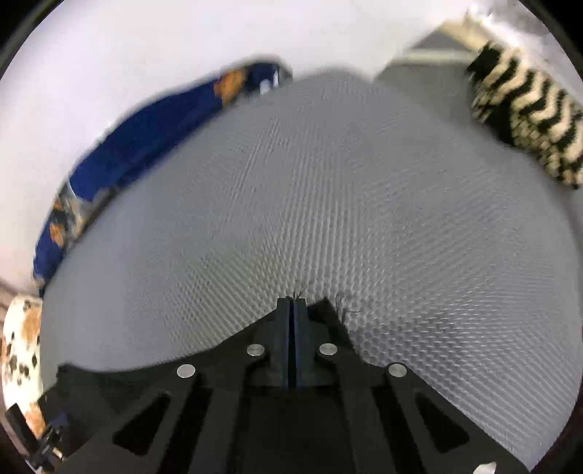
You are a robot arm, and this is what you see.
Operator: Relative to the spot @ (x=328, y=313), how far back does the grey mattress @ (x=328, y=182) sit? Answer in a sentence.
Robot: The grey mattress @ (x=328, y=182) is farther by 5.0 centimetres.
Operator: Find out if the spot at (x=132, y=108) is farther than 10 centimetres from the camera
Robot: yep
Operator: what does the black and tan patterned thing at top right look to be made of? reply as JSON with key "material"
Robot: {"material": "fabric"}
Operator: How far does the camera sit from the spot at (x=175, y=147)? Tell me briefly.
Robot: About 31.1 centimetres.
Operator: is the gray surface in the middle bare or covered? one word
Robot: Bare
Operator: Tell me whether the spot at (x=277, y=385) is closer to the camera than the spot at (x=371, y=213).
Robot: yep
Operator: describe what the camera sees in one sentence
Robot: A dark gripper with round metallic fasteners is in front of a plain gray surface, with dark blue patterned fabric along its left edge and black and tan patterned fabric at the upper right.
